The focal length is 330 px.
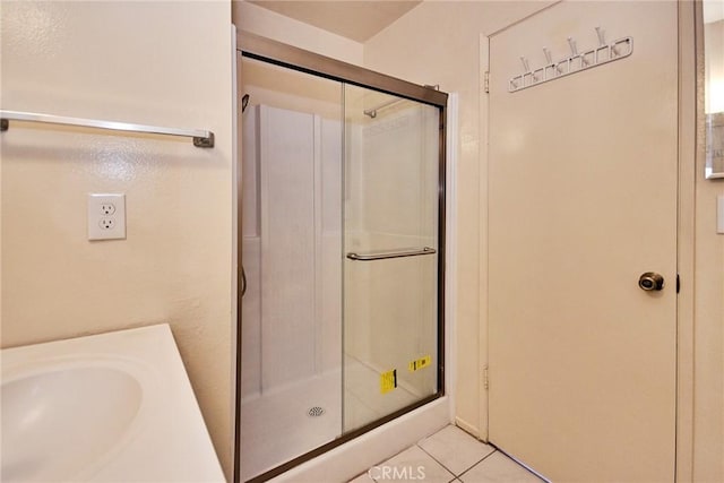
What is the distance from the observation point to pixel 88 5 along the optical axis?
85 cm

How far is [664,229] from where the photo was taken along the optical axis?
111 centimetres

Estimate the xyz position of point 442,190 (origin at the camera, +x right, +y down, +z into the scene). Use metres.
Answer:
(0.45, -0.28, 1.83)

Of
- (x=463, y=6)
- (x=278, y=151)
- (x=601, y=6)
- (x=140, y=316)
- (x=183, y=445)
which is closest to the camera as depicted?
(x=183, y=445)

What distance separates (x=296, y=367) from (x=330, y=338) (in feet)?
0.94

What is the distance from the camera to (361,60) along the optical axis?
2.42 metres

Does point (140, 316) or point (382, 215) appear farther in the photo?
point (382, 215)

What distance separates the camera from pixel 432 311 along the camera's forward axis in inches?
74.8

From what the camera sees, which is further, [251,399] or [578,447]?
[251,399]

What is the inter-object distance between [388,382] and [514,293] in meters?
0.81

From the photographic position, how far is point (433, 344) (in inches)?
74.6

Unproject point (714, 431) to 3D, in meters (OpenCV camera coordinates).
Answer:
(1.10, 0.59, 1.03)

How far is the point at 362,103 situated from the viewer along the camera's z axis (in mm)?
1657

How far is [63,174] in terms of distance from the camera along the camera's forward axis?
84cm

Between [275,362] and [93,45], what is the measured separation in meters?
1.75

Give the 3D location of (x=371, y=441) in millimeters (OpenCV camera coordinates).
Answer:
(44, 926, 1525)

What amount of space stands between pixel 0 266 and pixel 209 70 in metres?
0.74

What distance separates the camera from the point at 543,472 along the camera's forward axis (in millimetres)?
1468

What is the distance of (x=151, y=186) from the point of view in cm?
94

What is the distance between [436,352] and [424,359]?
0.25 feet

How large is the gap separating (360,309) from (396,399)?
51 centimetres

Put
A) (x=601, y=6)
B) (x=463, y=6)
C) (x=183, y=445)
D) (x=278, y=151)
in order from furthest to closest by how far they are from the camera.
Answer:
(x=278, y=151), (x=463, y=6), (x=601, y=6), (x=183, y=445)

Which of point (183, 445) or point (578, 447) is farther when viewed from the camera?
point (578, 447)
